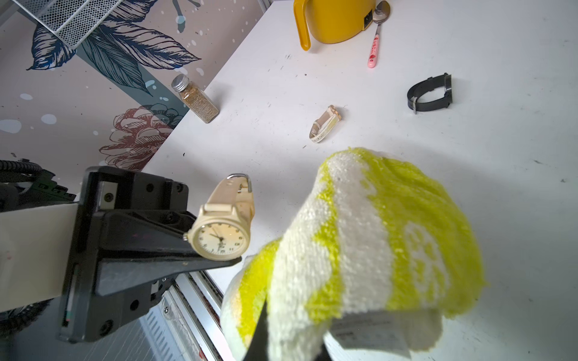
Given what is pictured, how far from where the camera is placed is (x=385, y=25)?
1.473 ft

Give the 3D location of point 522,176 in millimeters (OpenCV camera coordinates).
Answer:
(295, -2, 253)

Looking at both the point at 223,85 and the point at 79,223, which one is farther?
the point at 223,85

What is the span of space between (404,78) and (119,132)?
0.73 meters

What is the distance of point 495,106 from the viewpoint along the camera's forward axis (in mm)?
297

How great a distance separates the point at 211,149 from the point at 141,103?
285mm

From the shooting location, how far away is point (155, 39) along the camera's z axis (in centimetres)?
56.3

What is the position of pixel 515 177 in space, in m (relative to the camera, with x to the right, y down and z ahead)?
(0.288, -0.001, 0.255)

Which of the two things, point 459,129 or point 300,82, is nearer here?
point 459,129

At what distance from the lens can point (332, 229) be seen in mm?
75

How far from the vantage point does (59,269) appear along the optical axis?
0.399 ft

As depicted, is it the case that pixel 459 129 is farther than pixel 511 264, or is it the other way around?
pixel 459 129

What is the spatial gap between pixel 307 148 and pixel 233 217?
308 mm

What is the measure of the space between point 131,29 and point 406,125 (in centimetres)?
68.7

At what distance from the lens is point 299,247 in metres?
0.07

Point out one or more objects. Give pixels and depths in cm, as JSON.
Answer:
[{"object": "cream watch", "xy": [218, 236], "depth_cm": 11.2}]

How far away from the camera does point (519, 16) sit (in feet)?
1.10

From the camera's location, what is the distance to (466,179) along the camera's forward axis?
27.5 cm
